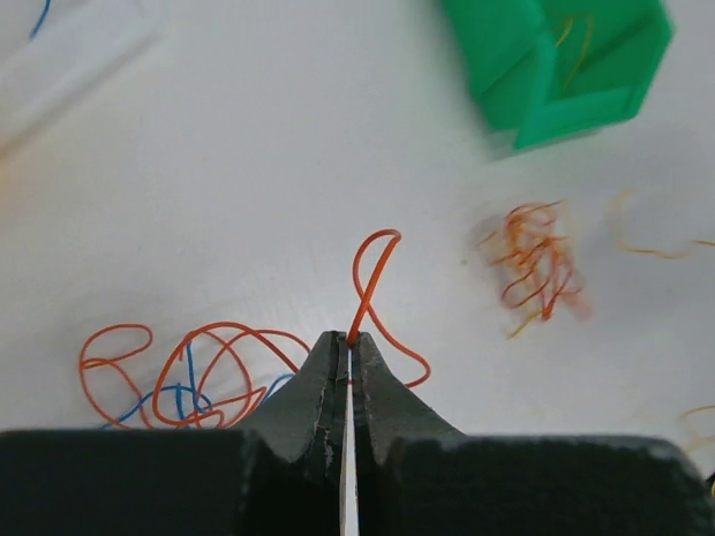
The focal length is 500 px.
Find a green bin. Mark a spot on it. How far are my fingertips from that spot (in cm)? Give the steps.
Where the fingertips would meet: at (351, 343), depth ≈ 14.9 cm
Green bin: at (595, 46), depth ≈ 38.5 cm
Ahead = object depth - fingertip depth = 38.5 - 14.9 = 23.6 cm
Right of the fingertips ≈ 18.7 cm
Down from the fingertips ≈ -20.1 cm
Total distance = sqrt(ahead^2 + right^2 + down^2) = sqrt(23.6^2 + 18.7^2 + (-20.1)^2) = 36.2 cm
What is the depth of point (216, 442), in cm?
3.4
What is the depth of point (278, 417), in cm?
8.3
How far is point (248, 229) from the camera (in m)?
0.300
